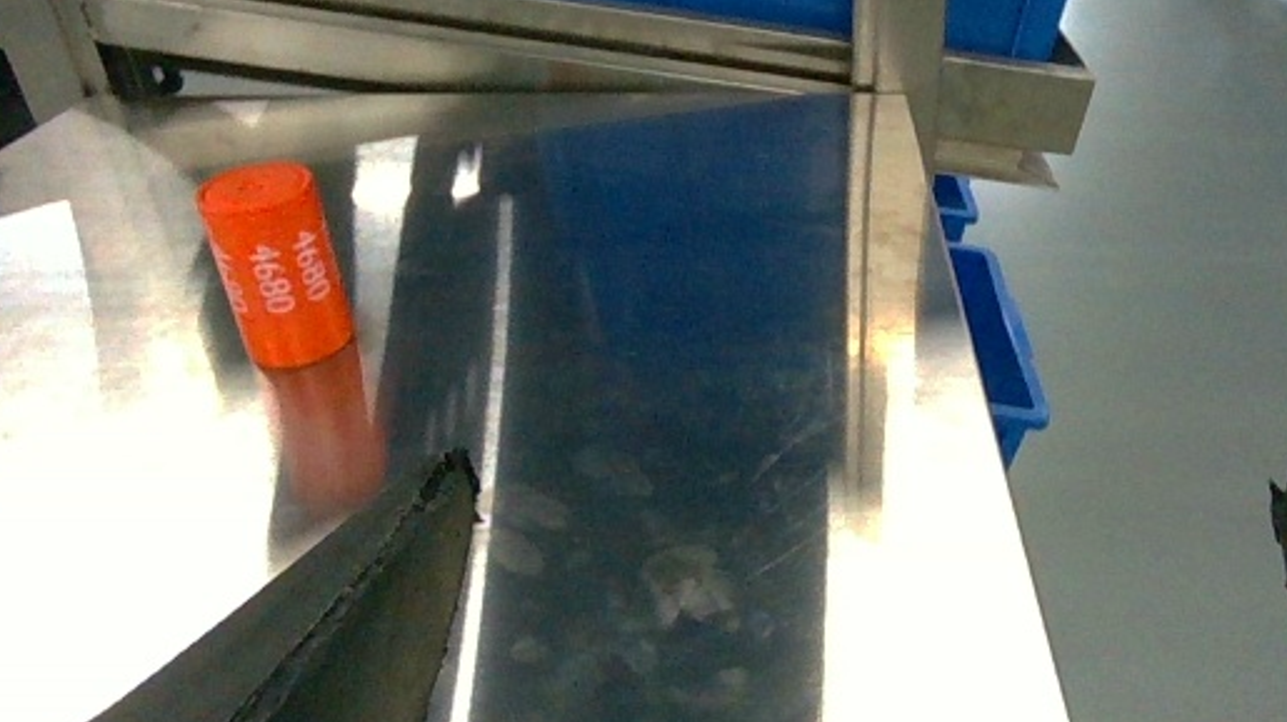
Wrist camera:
> Should a centred tool travel towards or away from the right side of the frame to grab the orange disc?
1. towards
2. away from
2. away from
> Suppose the planner flips the frame vertically. Which side, left or right, holds the orange disc?
1. left
2. right
1. left
